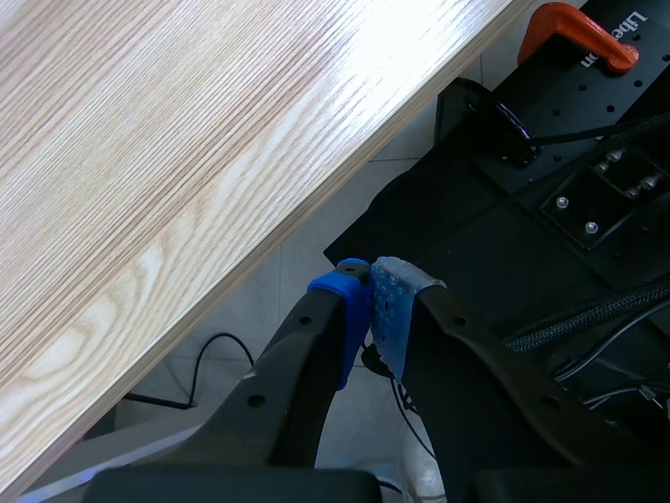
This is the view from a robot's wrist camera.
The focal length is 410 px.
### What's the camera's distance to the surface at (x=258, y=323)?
Roughly 1.049 m from the viewpoint.

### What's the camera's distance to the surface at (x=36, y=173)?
Roughly 0.209 m from the viewpoint.

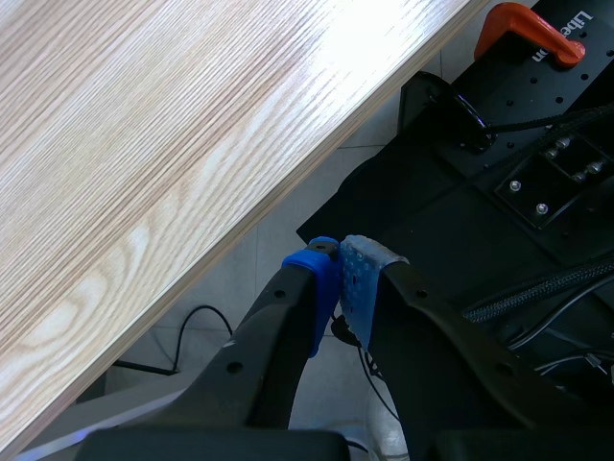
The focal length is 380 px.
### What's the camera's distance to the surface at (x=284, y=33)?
Roughly 0.178 m from the viewpoint.

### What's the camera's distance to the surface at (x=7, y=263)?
Roughly 0.205 m from the viewpoint.

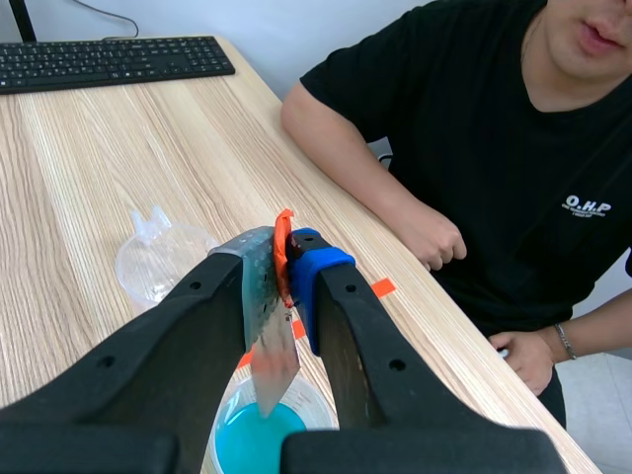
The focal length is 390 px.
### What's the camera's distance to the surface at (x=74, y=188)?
Roughly 0.487 m from the viewpoint.

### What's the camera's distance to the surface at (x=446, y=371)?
Roughly 0.455 m from the viewpoint.

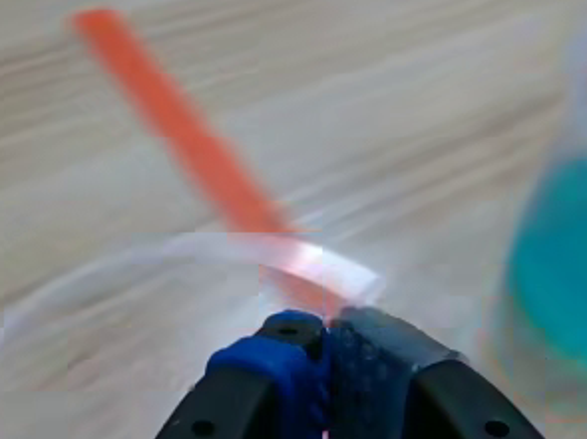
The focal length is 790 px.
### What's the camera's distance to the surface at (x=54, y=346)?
Roughly 0.245 m from the viewpoint.

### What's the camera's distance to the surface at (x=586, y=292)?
Roughly 0.241 m from the viewpoint.

